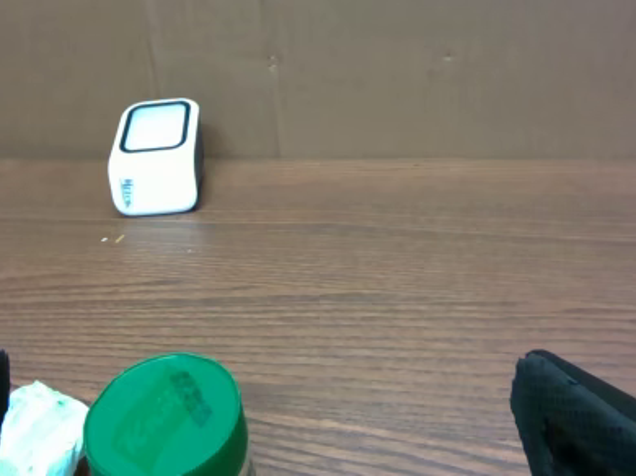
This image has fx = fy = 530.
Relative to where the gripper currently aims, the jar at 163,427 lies 1.6 in to the left and 4.2 in down.
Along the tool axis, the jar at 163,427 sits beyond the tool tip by 3.1 in.
